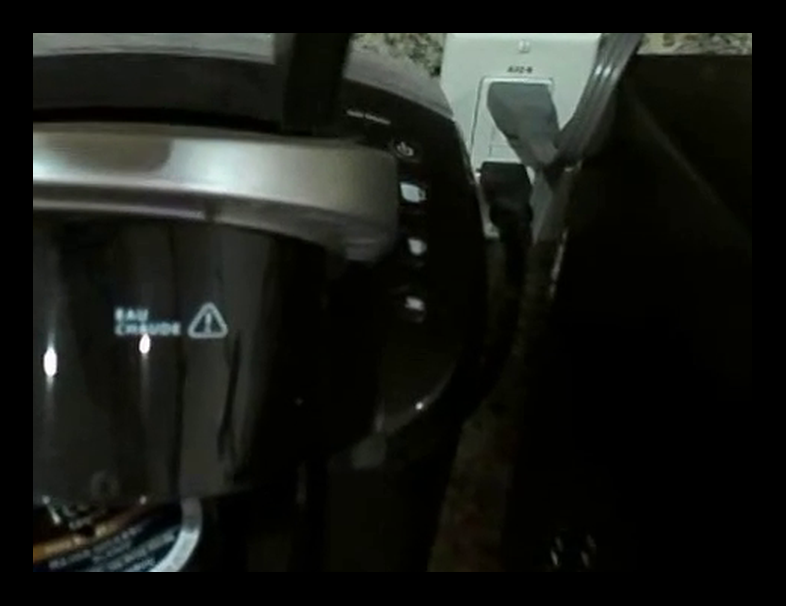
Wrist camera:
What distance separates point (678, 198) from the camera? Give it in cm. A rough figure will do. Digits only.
38
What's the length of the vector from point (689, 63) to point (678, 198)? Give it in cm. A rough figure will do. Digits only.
7
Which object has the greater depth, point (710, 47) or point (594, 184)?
point (710, 47)
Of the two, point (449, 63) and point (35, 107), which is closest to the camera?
point (35, 107)
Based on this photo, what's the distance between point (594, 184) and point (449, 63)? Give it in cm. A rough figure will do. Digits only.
10
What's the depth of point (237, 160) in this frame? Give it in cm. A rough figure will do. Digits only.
19
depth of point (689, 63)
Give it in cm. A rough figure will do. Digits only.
42
